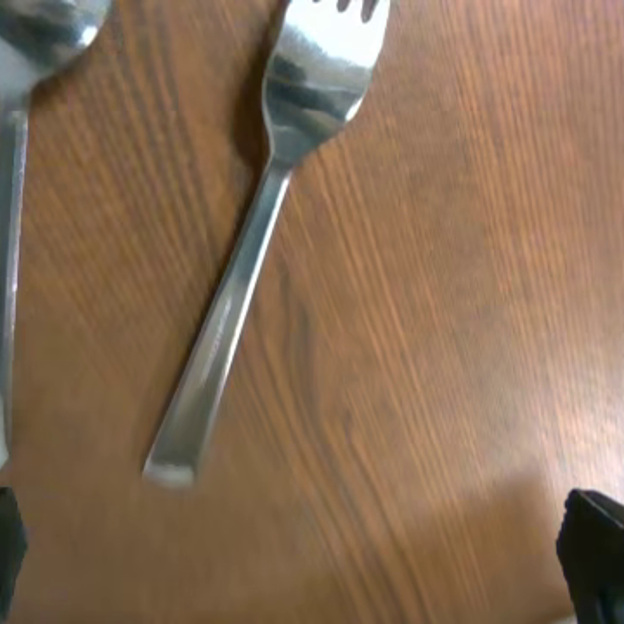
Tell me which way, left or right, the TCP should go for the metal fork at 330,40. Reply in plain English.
Aligning the TCP with the metal fork at 330,40 requires a shift to the right.
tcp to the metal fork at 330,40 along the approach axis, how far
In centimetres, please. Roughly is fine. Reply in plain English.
The forward distance from the fingertips along the tool axis to the metal fork at 330,40 is 9 cm.
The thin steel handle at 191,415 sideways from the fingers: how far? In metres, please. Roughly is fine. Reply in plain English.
The TCP must translate sideways to align with the thin steel handle at 191,415, by 0.03 m to the left.
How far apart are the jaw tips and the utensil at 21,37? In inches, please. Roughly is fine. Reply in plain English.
The utensil at 21,37 sits 5 in from the gripper's fingertips.
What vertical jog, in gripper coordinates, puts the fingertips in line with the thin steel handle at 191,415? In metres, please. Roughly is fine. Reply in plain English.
The TCP, moving up or down in the gripper's own frame to center on the thin steel handle at 191,415, needs to go 0.04 m down.
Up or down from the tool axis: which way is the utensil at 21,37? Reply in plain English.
In the gripper frame, the vertical direction toward the utensil at 21,37 is up.
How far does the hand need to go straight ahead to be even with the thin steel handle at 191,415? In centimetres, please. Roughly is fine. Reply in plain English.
Projected onto the approach axis, the distance from the fingertips to the thin steel handle at 191,415 comes to 9 cm.
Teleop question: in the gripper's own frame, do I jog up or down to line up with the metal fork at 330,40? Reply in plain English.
In the gripper's frame, pointing straight at the metal fork at 330,40 requires the gripper to move up.
